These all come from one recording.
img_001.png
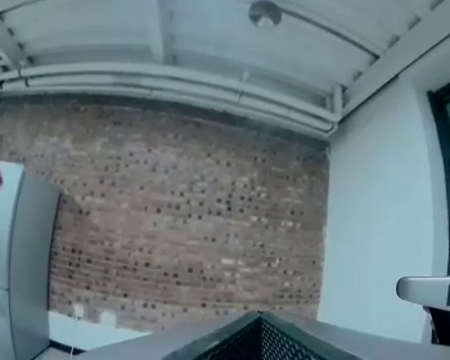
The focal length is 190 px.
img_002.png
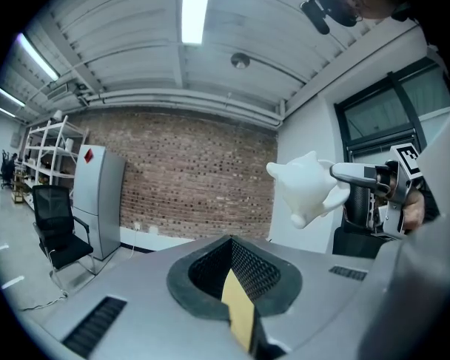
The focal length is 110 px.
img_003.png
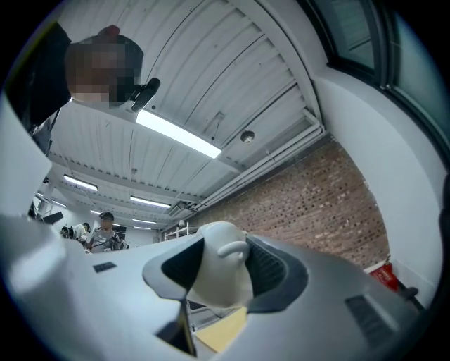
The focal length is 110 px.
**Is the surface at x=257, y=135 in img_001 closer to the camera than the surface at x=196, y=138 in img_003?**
no

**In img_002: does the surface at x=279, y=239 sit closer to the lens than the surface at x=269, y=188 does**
yes

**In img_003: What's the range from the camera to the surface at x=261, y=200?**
about 6.7 ft

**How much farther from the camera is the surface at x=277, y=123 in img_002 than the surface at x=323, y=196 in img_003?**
1.4 ft

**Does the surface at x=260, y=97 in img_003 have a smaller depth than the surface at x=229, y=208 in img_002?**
yes

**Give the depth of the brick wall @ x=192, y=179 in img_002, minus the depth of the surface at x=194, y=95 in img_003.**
1.8 ft

